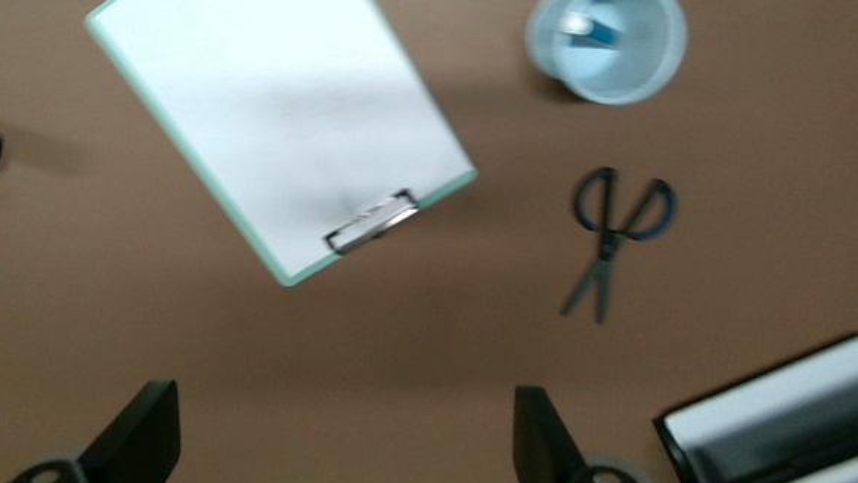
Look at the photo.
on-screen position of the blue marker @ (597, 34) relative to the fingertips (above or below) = above
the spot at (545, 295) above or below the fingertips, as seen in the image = above
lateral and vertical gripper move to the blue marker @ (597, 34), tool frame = right: 185 millimetres, up: 152 millimetres
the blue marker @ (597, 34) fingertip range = 402 millimetres
